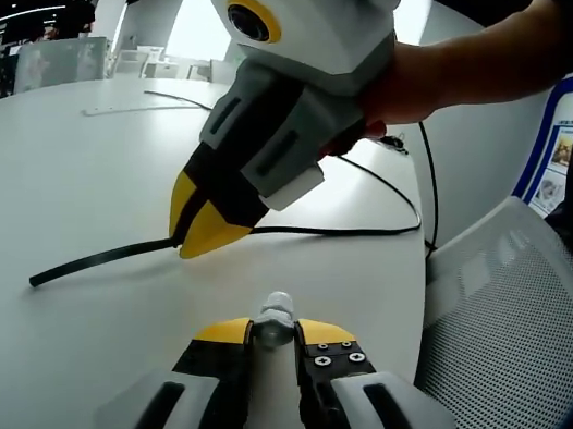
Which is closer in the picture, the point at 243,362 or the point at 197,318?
the point at 243,362

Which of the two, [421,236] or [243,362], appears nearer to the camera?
[243,362]

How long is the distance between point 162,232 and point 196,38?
14.947 ft

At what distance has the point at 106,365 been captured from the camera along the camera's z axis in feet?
0.225

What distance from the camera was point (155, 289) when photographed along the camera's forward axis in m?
0.119

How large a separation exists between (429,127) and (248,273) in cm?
240.2

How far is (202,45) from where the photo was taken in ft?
9.948

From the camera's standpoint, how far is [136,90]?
0.517m

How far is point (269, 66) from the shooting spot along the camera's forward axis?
0.107m

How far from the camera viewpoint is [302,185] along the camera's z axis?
0.113 m

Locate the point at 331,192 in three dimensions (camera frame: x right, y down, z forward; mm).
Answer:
(68, -33, 339)

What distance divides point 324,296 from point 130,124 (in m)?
0.384

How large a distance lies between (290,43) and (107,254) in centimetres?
15.5

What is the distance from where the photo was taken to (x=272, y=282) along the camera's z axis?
0.530 ft

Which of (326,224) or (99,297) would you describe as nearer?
(99,297)

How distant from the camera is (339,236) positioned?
0.245 meters

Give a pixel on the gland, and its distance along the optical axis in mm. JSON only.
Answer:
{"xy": [273, 309], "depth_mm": 123}

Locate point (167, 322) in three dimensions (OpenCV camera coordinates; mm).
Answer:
(-66, 61, 106)
